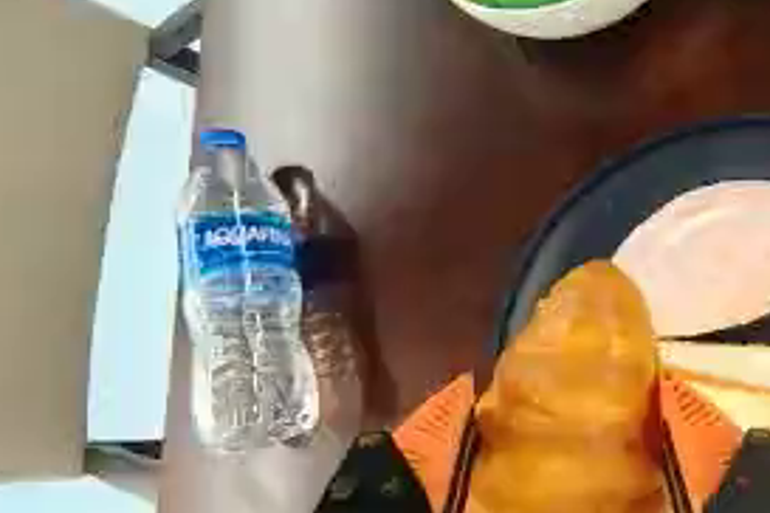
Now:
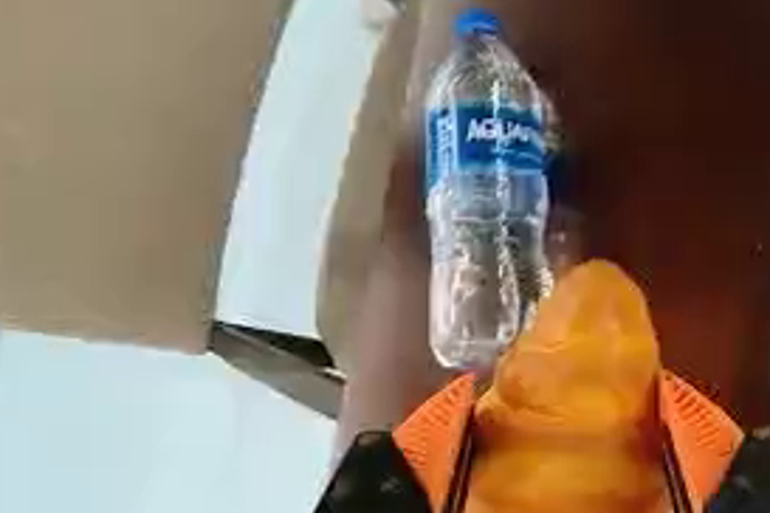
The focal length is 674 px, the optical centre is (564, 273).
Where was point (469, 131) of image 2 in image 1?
[205, 241]
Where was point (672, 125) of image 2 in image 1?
[404, 199]
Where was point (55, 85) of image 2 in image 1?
out of view
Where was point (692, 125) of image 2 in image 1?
[419, 197]
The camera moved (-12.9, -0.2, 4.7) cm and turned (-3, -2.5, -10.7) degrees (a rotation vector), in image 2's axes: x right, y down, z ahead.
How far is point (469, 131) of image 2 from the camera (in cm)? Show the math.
In image 1: (205, 241)
Lens distortion: small
With the camera's turn undone = (205, 241) rotated by (3, 2.5, 10.7) degrees = (255, 144)
Shift in x = 255 - 469 = -214 px
Pixels from centre = 255 - 564 = -309 px
Depth = (focal length × move right - pixels from centre × move ahead) / shift = (674 × (-12.9) - (-309) × 4.7) / (-214) = (-8694.6 - (-1452.3)) / (-214) = -7242.3 / (-214) = 33.8 cm
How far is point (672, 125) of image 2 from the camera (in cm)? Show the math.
In image 1: (404, 199)
Lens distortion: small
With the camera's turn undone = (404, 199) rotated by (3, 2.5, 10.7) degrees = (453, 138)
Shift in x = 453 - 672 = -219 px
Pixels from centre = 453 - 564 = -111 px
Depth = (focal length × move right - pixels from centre × move ahead) / shift = (674 × (-12.9) - (-111) × 4.7) / (-219) = (-8694.6 - (-521.7)) / (-219) = -8172.9 / (-219) = 37.3 cm
